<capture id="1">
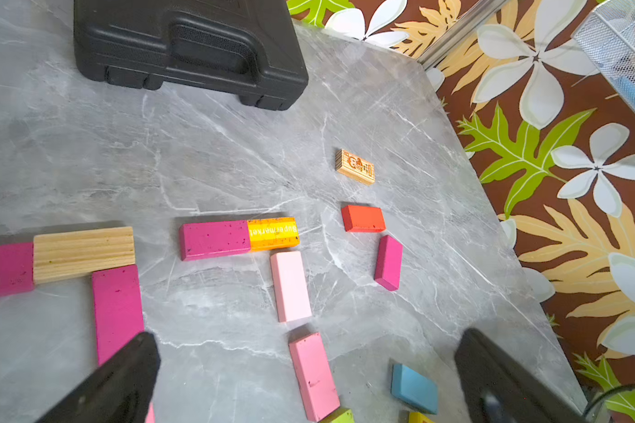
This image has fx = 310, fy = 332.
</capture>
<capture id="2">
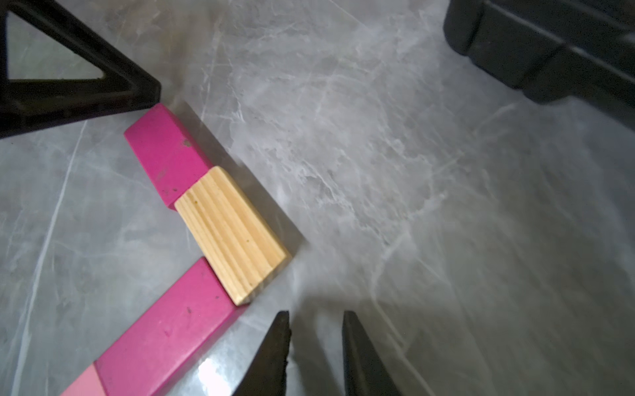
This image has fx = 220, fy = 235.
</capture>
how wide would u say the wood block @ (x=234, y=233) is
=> It measures about 3.1 centimetres.
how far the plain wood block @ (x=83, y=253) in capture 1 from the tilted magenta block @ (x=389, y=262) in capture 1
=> Roughly 31.7 centimetres.
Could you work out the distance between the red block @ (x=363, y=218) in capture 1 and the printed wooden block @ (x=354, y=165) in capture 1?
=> ~7.4 centimetres
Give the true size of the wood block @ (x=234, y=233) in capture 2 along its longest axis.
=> Best guess, 6.1 centimetres.
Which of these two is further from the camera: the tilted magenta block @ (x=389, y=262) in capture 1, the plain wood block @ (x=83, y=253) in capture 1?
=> the tilted magenta block
